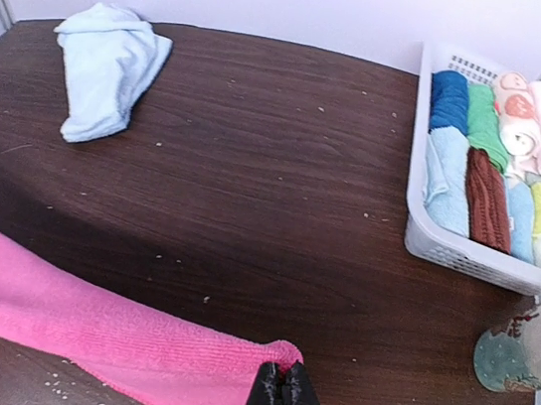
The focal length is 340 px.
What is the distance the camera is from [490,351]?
0.259 metres

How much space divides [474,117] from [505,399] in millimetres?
351

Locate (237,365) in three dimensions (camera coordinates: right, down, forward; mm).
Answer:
(-12, 57, 109)

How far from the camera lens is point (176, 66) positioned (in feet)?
1.608

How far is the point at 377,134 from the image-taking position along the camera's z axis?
0.438m

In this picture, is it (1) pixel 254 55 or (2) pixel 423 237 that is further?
(1) pixel 254 55

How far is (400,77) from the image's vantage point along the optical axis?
0.516 m

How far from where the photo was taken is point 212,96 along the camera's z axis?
456 mm

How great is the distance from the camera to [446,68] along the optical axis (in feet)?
1.410

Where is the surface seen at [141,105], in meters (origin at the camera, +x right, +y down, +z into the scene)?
(-0.182, -0.136, 0.440)

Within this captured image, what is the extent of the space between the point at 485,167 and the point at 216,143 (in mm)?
323

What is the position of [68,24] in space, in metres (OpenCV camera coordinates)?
(-0.354, -0.307, 0.456)

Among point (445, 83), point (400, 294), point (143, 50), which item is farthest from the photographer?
point (143, 50)

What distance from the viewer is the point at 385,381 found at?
0.909 ft

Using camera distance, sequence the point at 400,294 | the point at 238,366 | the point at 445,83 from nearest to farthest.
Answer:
the point at 238,366 < the point at 400,294 < the point at 445,83

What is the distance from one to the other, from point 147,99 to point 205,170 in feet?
0.524

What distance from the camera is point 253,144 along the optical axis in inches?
16.29

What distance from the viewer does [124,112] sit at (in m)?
0.405

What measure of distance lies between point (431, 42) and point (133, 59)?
434mm

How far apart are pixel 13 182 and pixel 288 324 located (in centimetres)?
39.1

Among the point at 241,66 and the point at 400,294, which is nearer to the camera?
the point at 400,294

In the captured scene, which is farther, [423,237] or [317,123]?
[317,123]

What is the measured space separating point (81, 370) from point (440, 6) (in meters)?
0.654
